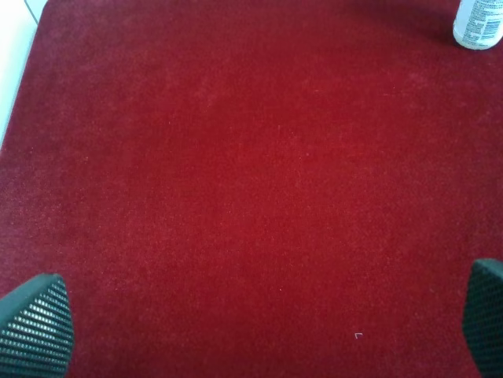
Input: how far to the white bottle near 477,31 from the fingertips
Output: 44.6 centimetres
